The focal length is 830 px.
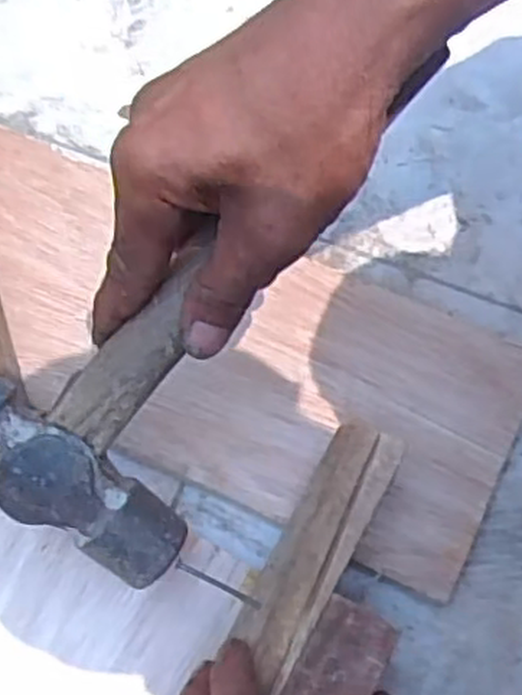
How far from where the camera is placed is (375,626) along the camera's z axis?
1.158 ft

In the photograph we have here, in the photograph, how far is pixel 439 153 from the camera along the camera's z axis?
1.716 feet

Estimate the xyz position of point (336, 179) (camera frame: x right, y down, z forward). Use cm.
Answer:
(2.5, -5.4, 27.7)

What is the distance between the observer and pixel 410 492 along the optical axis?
1.406ft

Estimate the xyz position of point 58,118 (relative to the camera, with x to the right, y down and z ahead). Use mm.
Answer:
(-127, -142, 532)

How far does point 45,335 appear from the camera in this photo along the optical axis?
1.524 ft

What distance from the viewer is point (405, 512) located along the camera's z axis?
0.424 meters

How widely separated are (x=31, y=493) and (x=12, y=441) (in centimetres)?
2.3

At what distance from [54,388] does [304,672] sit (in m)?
0.208

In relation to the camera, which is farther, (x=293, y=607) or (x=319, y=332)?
(x=319, y=332)

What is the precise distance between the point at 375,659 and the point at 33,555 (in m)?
0.182

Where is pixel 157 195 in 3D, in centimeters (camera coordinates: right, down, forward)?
(-3.5, -5.1, 28.8)

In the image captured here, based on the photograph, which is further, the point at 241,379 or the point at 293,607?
the point at 241,379

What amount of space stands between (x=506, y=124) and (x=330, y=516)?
0.291m

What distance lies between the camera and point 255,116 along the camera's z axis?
268 mm

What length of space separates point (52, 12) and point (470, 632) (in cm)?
46.1

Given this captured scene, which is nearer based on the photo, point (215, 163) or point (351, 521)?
point (215, 163)

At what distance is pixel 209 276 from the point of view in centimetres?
30.7

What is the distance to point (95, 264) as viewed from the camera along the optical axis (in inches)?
19.08

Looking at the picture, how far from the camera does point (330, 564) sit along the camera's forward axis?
0.364 metres

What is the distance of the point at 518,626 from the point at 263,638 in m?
0.146

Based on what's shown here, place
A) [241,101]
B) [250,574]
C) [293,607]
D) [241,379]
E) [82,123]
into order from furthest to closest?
[82,123]
[241,379]
[250,574]
[293,607]
[241,101]

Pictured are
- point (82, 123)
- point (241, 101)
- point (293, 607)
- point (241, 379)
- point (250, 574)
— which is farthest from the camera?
point (82, 123)
